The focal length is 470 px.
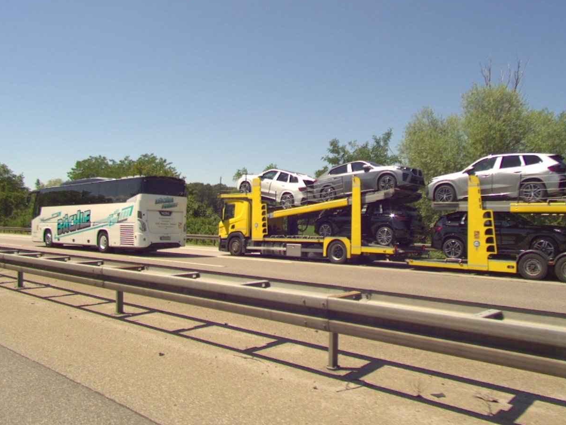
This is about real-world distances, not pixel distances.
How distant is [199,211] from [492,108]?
17.6 metres

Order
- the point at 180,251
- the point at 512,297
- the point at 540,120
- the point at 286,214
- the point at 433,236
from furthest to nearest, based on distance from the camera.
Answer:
the point at 540,120 → the point at 286,214 → the point at 180,251 → the point at 433,236 → the point at 512,297

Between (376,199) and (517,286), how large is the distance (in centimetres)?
647

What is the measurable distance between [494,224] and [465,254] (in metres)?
1.34

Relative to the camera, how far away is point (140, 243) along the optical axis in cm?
1971

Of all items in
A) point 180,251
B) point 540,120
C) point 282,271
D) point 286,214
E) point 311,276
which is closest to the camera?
point 311,276

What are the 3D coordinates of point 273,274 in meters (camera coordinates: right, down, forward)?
(-0.29, 1.78, 13.83)

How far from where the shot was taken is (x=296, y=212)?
64.6 ft

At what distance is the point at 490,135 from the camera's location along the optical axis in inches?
1007

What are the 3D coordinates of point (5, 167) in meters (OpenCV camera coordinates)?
(-42.10, -6.64, 70.80)

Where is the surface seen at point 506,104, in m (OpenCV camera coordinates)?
(13.15, -6.13, 27.76)

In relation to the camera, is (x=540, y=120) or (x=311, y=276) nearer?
(x=311, y=276)

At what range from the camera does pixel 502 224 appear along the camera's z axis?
14900mm

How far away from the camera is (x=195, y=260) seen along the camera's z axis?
19725mm

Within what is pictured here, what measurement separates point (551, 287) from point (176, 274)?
9.80 meters

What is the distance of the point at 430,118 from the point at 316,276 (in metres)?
21.6

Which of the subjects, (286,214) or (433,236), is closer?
(433,236)

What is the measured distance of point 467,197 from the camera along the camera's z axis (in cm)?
1751

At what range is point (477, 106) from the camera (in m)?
27.9

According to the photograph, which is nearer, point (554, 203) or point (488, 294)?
point (488, 294)

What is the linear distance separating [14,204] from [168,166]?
98.7 ft

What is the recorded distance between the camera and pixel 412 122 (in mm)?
31775

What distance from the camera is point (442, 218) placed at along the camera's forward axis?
1589cm
